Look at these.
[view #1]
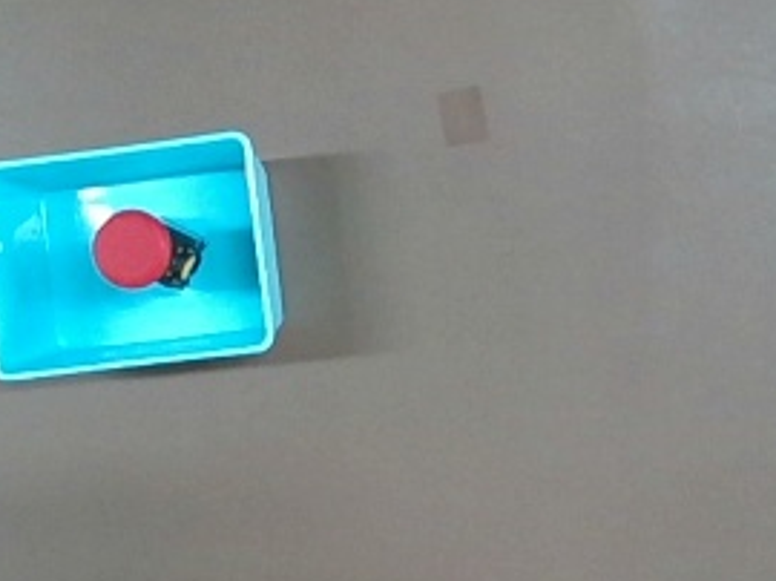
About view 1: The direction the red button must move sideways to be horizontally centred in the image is right.
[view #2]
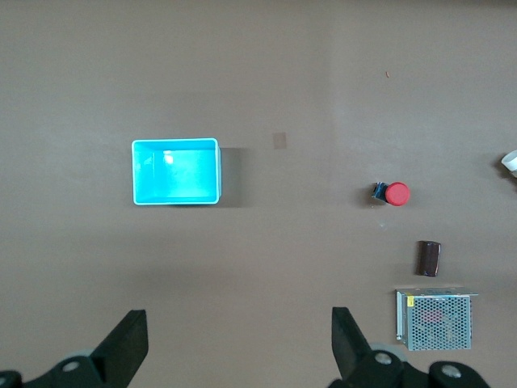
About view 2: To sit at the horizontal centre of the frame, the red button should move left.
